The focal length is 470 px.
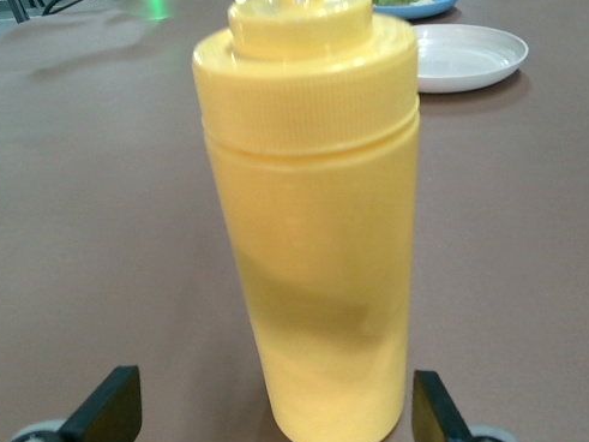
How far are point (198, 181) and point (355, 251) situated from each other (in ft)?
0.93

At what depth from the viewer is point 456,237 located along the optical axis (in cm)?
30.0

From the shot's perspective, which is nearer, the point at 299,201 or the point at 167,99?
the point at 299,201

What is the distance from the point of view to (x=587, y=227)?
0.29 meters

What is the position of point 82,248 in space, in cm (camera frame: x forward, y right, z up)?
(33.6, -15.1, -1.9)

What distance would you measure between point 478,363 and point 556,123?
11.13 inches

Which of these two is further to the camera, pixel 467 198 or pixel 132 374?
pixel 467 198

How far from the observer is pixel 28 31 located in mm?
923

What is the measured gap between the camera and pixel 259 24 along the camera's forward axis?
0.11 meters

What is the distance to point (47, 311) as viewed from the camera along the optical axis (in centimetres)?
28.8

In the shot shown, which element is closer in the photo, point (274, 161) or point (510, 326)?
point (274, 161)

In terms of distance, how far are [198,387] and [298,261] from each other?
133 mm

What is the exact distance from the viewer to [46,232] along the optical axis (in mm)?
356

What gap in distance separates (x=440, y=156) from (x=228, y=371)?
24.7cm

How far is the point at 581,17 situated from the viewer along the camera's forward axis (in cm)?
65.8

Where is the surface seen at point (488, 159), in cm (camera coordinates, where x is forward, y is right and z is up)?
(37.1, 15.8, 5.0)

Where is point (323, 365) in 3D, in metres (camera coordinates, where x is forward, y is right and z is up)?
(0.157, 0.010, -0.049)

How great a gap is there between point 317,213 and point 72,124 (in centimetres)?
48.7

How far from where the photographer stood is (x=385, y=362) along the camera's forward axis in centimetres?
16.6

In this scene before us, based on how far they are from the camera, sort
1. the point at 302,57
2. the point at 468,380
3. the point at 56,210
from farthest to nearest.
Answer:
the point at 56,210, the point at 468,380, the point at 302,57

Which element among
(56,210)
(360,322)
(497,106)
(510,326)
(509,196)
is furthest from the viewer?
(497,106)

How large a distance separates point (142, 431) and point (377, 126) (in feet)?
0.60

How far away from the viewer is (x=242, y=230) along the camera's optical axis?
0.13m
